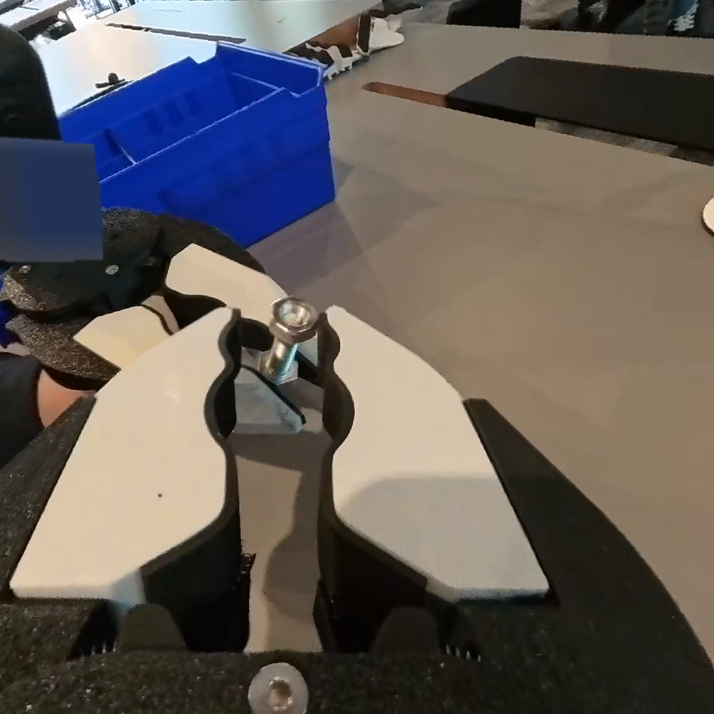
What's the as-the-crow-flies distance from the surface at <455, 305> to the surface at <385, 117>, in centimetres?
29.8 cm

Tell me the distance between the camera and the surface at <42, 341>. Use centimetres.
17.3 cm

Where along the depth axis is the surface at <276, 477>, counting from the camera, in centimetres?
24.5 cm

